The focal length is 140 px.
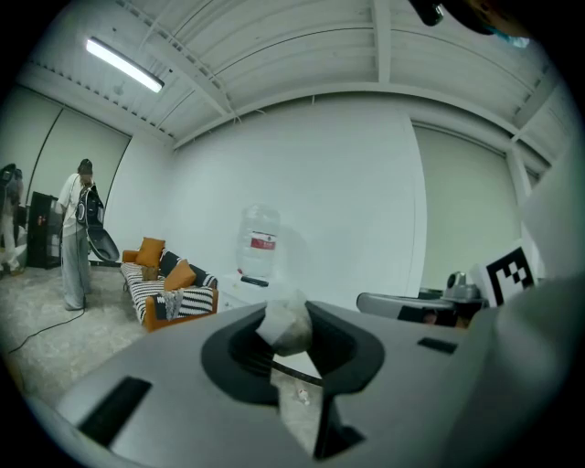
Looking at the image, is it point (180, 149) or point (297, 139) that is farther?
point (180, 149)

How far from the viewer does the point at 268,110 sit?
56.01 inches

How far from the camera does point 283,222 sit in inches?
42.42

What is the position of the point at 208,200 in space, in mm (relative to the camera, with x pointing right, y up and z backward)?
(-994, 400, -1490)

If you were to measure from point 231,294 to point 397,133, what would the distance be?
175.8 centimetres

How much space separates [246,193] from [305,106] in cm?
120.1

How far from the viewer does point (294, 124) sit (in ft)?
4.000

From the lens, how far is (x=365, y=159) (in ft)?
3.019

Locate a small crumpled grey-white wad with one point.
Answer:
[287, 330]

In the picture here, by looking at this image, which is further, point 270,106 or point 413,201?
point 270,106

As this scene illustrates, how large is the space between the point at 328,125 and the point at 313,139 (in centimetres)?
21.7

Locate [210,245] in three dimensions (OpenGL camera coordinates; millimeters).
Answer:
(-871, -125, -1359)

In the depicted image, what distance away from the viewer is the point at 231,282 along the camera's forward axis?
2.573 feet

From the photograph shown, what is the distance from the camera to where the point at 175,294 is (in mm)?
818

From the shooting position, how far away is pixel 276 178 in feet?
3.864

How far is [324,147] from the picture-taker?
1.057 metres

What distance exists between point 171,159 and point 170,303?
3.034m

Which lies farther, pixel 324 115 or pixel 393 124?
pixel 324 115
